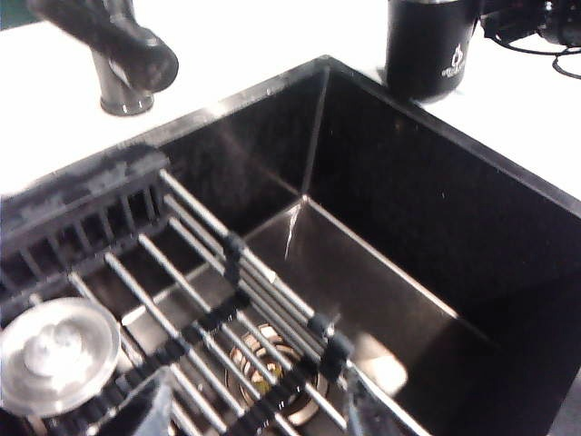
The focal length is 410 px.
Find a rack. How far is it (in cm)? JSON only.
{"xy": [227, 309], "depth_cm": 34.4}
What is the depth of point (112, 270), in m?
0.371
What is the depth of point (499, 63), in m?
0.539
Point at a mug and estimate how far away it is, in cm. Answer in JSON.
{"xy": [428, 46], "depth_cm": 40.6}
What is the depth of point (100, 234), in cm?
34.8
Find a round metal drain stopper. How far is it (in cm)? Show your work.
Position in the image: (56, 354)
Edge pixels: (60, 298), (60, 413)
Size in the image = 413 - 298 = 115 px
Real size ~ 8.5 cm
Distance from the camera = focal length * real size / size in the image = 410 * 8.5 / 115 = 30.3 cm
